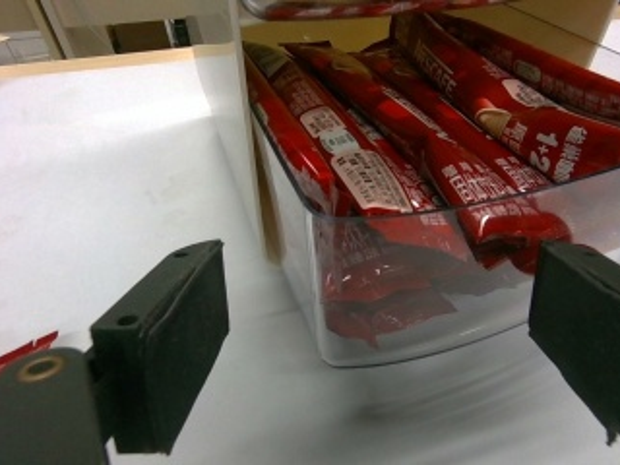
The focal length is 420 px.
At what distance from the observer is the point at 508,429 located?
0.421 feet

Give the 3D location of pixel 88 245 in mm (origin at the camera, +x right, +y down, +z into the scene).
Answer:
(-98, 6, 195)

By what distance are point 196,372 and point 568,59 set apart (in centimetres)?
15.8

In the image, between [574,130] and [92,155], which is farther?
[92,155]

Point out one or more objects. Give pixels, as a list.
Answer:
- clear tray [518,183]

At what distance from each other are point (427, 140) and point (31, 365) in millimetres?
103

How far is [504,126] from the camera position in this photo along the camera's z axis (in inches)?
5.39

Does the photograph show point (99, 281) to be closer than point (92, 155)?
Yes

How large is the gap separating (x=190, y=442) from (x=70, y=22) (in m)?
1.653

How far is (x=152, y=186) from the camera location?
8.79 inches

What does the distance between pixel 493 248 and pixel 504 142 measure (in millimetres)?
68

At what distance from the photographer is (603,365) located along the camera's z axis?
71 millimetres

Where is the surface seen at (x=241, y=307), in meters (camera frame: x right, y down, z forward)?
(-0.026, 0.029, 0.167)

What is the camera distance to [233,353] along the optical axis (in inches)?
6.02

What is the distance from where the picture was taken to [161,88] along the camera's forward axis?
0.302 m

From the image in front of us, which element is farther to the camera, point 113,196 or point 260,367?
point 113,196

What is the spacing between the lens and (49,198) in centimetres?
22.0

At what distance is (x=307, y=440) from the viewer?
0.130 m
